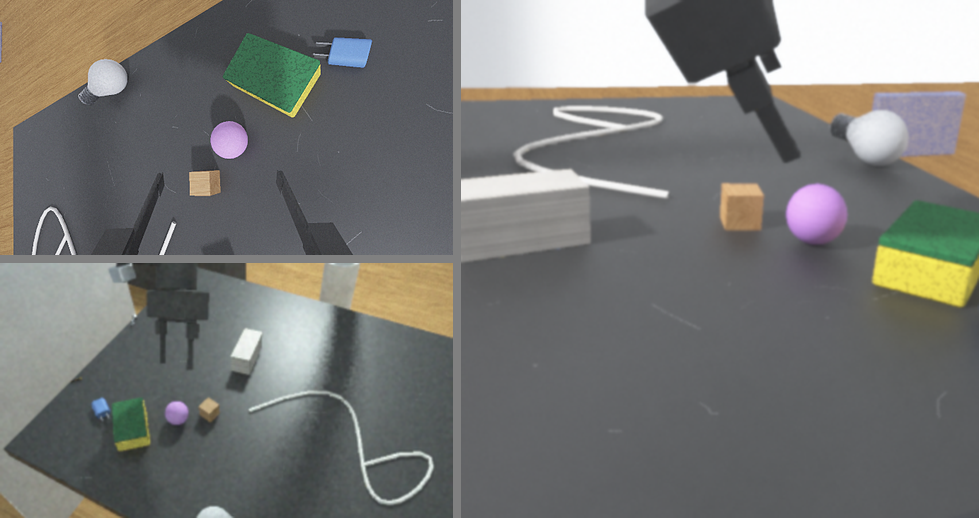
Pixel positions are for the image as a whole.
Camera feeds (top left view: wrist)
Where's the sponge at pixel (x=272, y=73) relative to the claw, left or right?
right
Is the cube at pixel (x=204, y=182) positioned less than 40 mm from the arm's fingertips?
no
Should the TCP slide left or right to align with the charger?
right
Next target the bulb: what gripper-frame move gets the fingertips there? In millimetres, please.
left: 169 mm / up: 40 mm / forward: 190 mm
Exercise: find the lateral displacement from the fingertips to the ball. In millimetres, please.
right: 9 mm
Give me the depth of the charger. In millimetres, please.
around 218 mm
